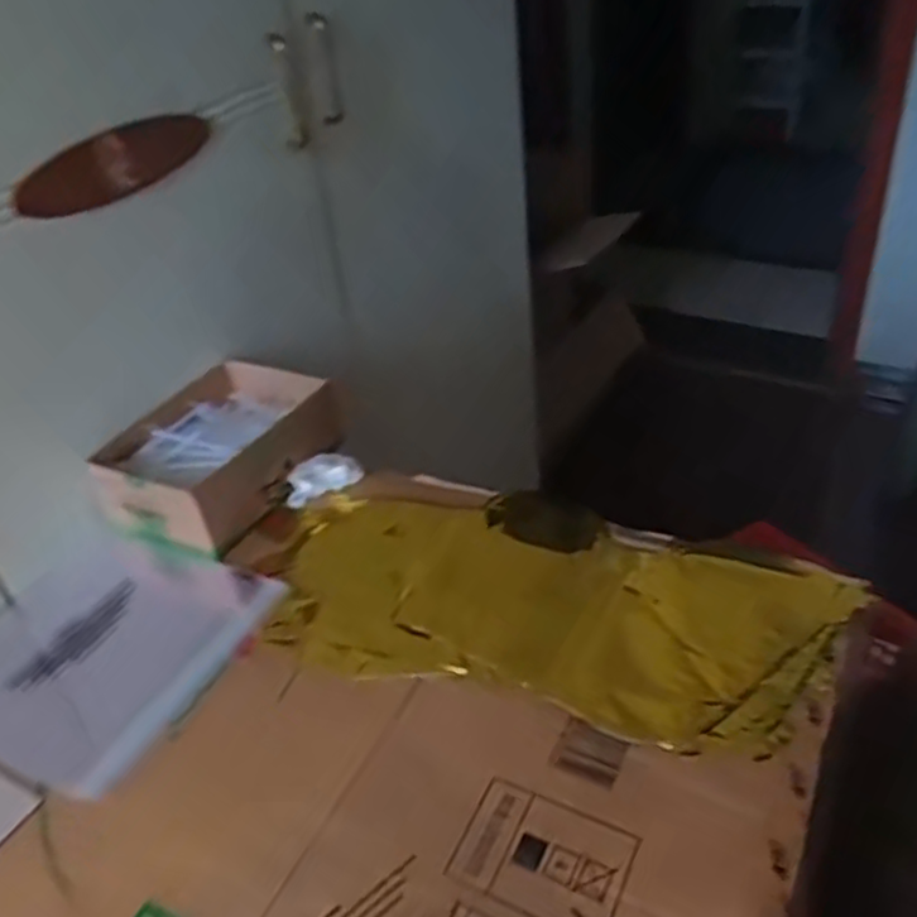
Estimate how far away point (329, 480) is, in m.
0.741
